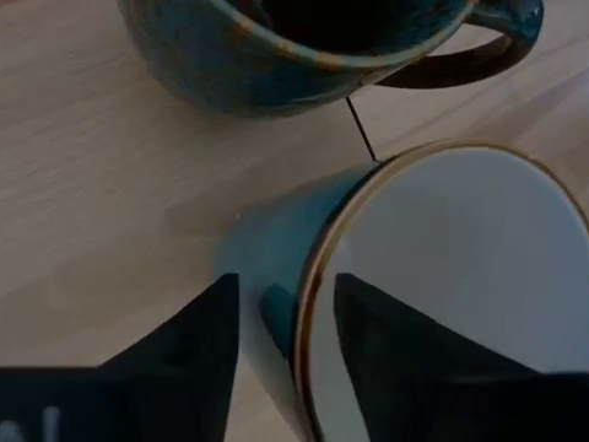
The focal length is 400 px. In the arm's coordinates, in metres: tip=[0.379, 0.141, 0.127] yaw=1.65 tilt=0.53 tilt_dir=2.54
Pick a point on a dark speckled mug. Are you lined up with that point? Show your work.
Dark speckled mug: at (226, 57)
Where the gripper would land: (292, 293)
Gap right in the image ≈ -0.022 m
Gap up in the image ≈ 0.058 m
Image right, in the arm's axes = (cos(yaw), sin(yaw)) = (cos(1.65), sin(1.65)) = (-0.079, 0.997)
Image up, in the arm's axes = (-sin(yaw), cos(yaw)) = (-0.997, -0.079)
Move = gap right × image right + gap up × image up = -0.022 × (-0.079, 0.997) + 0.058 × (-0.997, -0.079) = (-0.056, -0.027) m
Target = tip + move = (0.379, 0.141) + (-0.056, -0.027) = (0.323, 0.114) m
Length of the move = √((-0.056)² + (-0.027)²) = 0.062 m
Lined up (within 0.02 m)? 0.062 ≥ 0.02, so no
